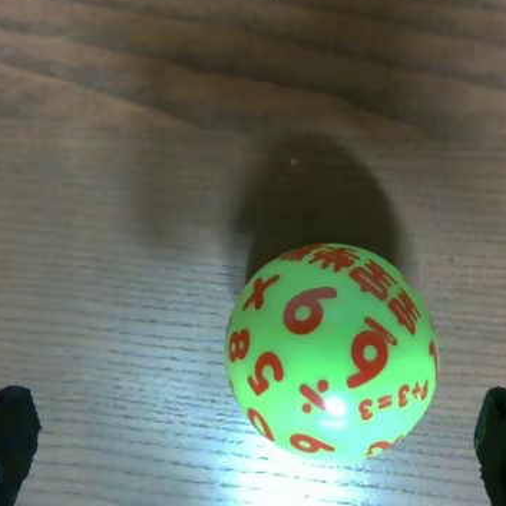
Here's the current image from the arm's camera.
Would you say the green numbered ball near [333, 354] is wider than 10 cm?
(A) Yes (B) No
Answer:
B
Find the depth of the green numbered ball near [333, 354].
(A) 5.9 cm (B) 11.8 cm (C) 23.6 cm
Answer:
B
